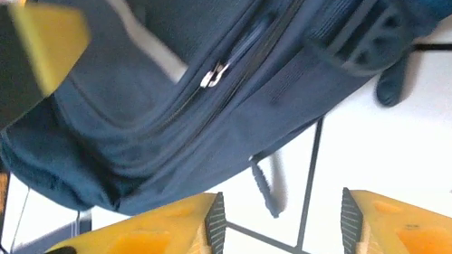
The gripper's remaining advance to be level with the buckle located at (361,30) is 55 millimeters.
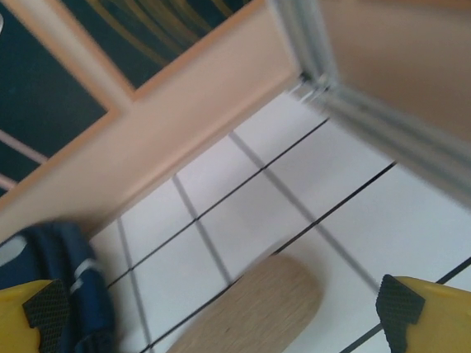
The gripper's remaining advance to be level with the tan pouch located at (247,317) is 105 millimeters.
